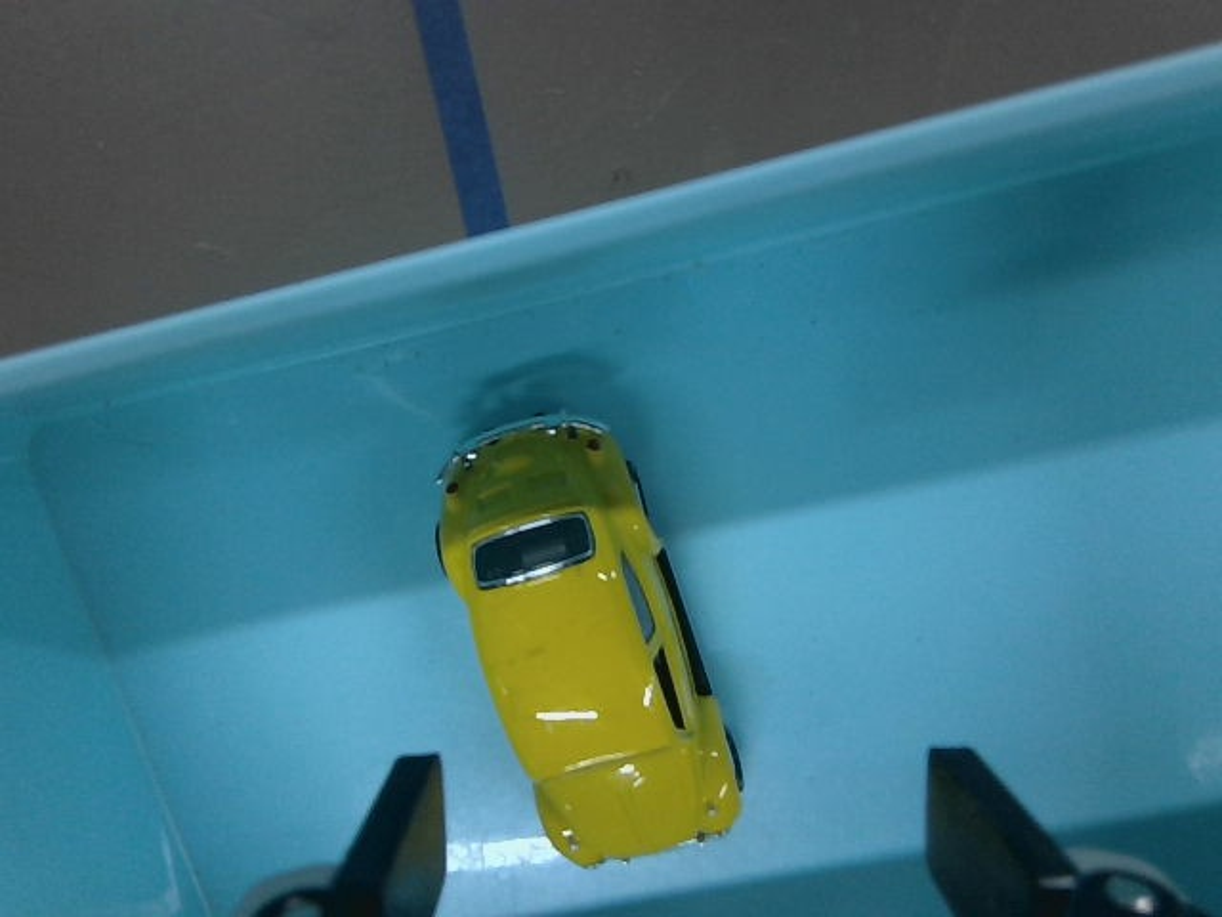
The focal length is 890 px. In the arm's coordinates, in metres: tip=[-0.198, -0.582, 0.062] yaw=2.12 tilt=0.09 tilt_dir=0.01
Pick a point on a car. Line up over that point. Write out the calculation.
Car: pixel (548, 545)
Going straight down, the gripper lands at: (677, 708)
Error right in the picture ≈ -0.025 m
Error up in the picture ≈ 0.036 m
Picture right, in the arm's axes = (cos(yaw), sin(yaw)) = (cos(2.12), sin(2.12)) = (-0.522, 0.853)
Picture up, in the arm's axes = (-sin(yaw), cos(yaw)) = (-0.853, -0.522)
Move = error right × picture right + error up × picture up = -0.025 × (-0.522, 0.853) + 0.036 × (-0.853, -0.522) = (-0.018, -0.040) m
Goal = tip + move = (-0.198, -0.582) + (-0.018, -0.040) = (-0.216, -0.622) m
Distance to move = √((-0.018)² + (-0.040)²) = 0.044 m
Already lined up (within 0.02 m)? 0.044 ≥ 0.02, so no
